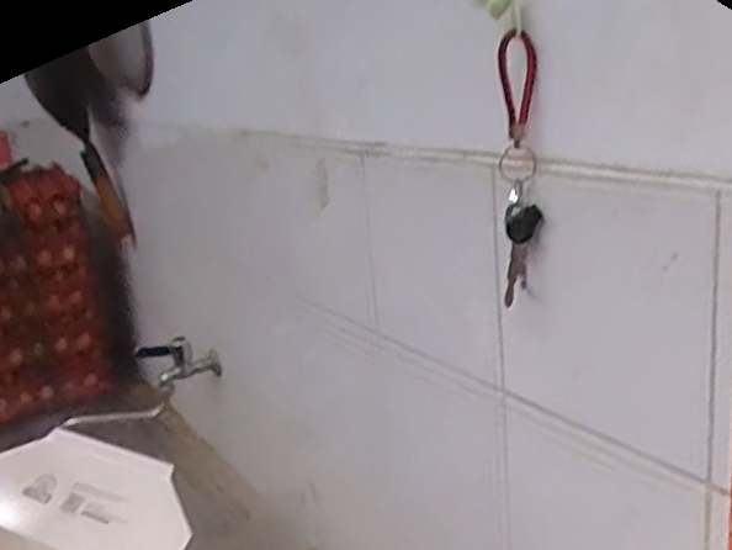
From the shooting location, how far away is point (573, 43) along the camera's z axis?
1.741 ft

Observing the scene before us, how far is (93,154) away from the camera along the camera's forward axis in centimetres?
142.7

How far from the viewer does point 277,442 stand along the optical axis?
54.59 inches

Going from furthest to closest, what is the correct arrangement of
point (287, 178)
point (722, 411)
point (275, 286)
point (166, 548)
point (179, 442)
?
point (179, 442)
point (275, 286)
point (287, 178)
point (166, 548)
point (722, 411)

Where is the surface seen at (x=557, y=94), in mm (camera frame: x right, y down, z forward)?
(138, -130, 557)

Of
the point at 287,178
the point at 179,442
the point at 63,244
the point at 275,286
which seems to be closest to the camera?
the point at 287,178

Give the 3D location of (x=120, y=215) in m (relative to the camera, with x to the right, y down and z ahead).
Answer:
(-0.474, -0.115, 1.491)

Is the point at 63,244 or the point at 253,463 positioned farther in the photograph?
the point at 63,244

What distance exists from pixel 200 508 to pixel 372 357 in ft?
1.270

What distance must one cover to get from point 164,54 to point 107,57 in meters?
0.087

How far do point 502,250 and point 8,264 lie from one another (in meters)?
1.165

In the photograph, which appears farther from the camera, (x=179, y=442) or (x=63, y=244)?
(x=63, y=244)

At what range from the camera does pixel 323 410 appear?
1.396 m

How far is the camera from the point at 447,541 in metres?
0.987

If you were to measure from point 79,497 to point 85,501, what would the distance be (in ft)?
0.043

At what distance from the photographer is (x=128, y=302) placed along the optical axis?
170.4 centimetres

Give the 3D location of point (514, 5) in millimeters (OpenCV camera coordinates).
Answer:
(104, -189, 544)

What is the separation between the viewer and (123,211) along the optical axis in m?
1.490

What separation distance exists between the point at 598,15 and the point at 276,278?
0.786m

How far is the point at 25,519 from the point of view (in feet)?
2.787

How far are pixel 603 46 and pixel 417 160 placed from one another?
306 millimetres

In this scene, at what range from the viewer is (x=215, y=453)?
1.364 meters

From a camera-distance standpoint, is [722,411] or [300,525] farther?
[300,525]
